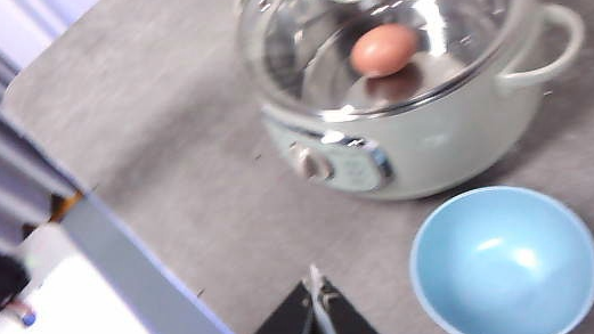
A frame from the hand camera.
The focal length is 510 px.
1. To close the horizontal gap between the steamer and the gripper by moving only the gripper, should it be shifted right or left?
right
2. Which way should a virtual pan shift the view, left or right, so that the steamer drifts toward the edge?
left
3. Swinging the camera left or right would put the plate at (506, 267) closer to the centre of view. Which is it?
right
